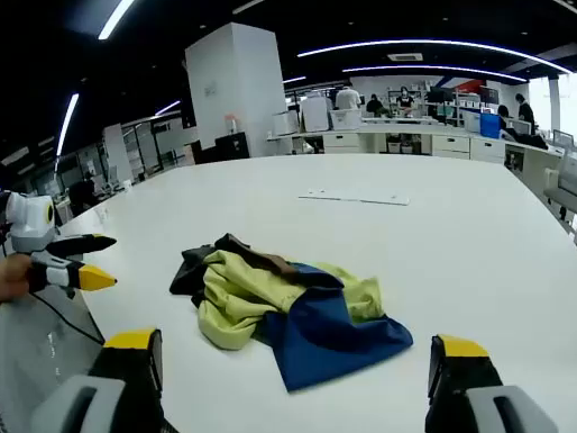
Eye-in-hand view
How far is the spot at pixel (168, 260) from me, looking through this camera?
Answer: 0.455 m
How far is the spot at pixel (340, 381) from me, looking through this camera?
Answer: 0.184 m
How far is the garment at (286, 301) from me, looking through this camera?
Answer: 0.258 m
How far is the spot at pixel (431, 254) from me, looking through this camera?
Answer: 0.329 m
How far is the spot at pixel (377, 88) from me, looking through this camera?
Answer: 5.430 m
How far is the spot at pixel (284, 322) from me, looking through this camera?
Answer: 0.243 m
